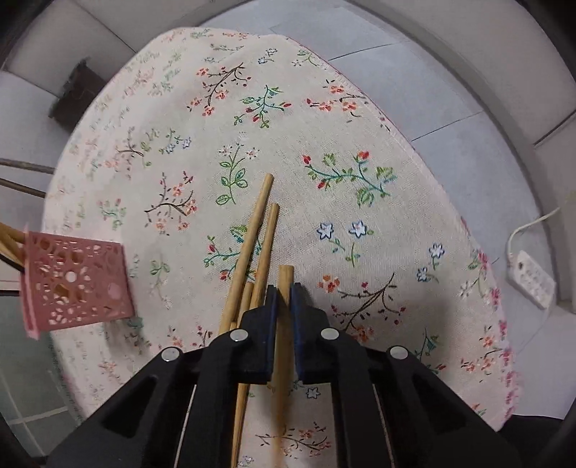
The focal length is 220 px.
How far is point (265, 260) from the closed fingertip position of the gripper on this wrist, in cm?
2.6

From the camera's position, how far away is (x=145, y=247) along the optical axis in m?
0.157

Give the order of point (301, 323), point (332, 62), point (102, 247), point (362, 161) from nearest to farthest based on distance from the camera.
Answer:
point (301, 323) < point (362, 161) < point (102, 247) < point (332, 62)

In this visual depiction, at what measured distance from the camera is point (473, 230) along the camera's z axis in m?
0.320

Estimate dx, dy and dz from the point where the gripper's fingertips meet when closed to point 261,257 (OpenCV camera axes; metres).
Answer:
(-0.014, -0.025, 0.001)

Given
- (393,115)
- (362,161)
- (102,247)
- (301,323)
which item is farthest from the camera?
(393,115)

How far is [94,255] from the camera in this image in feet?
0.437

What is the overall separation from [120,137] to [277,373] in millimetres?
267

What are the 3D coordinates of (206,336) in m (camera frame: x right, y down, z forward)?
(-0.054, 0.068, 0.136)

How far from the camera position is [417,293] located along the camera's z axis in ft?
0.350

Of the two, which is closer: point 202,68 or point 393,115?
point 202,68

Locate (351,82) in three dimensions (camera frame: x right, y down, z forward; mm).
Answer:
(50, -115, 130)

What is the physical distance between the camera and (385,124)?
11.7 cm

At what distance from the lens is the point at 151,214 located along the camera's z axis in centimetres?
15.9

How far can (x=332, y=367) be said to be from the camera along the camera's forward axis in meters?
0.066

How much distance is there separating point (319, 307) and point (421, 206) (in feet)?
0.271

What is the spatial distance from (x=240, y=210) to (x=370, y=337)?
0.365ft

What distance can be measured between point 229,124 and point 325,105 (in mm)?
71

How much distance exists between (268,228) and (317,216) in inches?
1.16

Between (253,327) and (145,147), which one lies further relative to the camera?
(145,147)

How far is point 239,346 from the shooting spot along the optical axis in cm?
7.2

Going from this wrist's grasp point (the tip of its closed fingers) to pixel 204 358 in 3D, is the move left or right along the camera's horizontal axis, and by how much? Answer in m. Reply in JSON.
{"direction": "left", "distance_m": 0.028}

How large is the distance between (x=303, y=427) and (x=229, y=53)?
12.75 inches

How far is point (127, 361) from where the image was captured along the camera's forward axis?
15.7 centimetres

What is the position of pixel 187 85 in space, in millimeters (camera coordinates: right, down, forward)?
(-90, -142, 156)

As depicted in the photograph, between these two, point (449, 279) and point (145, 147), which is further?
point (145, 147)

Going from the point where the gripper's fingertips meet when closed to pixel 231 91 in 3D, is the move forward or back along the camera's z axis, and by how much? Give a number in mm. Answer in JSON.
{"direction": "forward", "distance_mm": 21}
